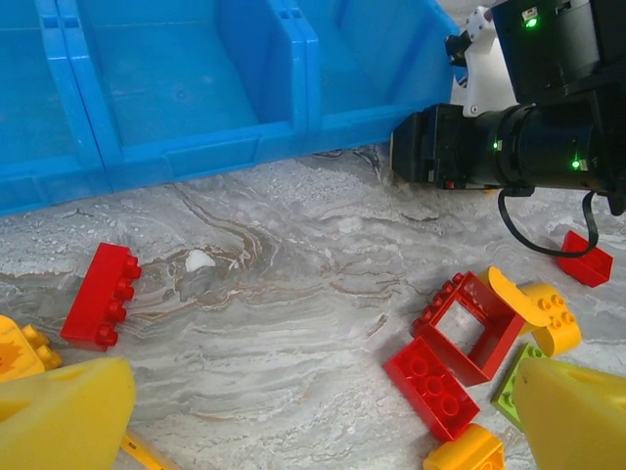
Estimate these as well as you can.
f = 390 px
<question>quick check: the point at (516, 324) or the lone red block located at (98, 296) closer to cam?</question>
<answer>lone red block located at (98, 296)</answer>
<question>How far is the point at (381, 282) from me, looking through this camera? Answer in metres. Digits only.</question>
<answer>0.322</answer>
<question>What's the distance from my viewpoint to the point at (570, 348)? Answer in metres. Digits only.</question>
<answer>0.324</answer>
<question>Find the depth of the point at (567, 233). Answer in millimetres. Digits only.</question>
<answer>369</answer>
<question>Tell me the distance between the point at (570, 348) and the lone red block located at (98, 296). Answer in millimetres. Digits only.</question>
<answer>367</answer>
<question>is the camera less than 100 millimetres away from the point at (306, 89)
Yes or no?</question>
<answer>No</answer>
